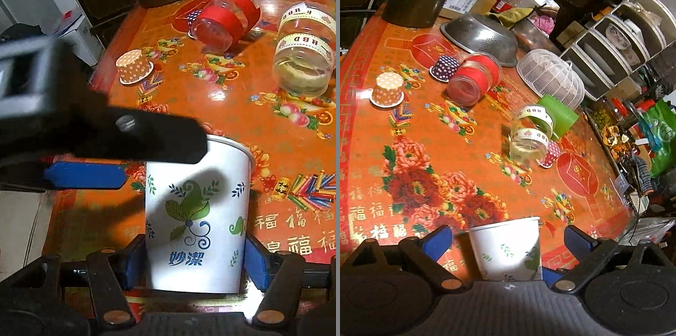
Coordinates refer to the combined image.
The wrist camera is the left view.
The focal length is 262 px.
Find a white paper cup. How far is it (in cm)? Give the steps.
Location: (196, 220)
Endpoints: (145, 209), (247, 218)
Size in the image = sqrt((247 - 145)^2 + (218 - 209)^2) = 102 px
Actual size: about 4.9 cm
Distance = focal length * actual size / size in the image = 262 * 4.9 / 102 = 12.6 cm
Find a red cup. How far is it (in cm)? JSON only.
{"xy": [227, 22], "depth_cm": 25.7}
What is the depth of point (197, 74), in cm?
29.1
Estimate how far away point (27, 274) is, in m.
0.073
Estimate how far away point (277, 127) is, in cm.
21.9
